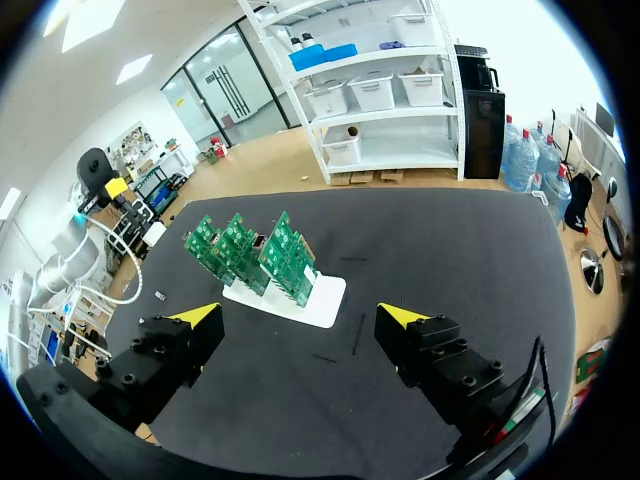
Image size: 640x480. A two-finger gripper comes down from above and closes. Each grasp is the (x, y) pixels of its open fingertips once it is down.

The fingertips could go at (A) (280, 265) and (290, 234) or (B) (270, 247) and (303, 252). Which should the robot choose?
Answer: B

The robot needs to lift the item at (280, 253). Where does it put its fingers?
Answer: [[268, 282], [297, 225]]

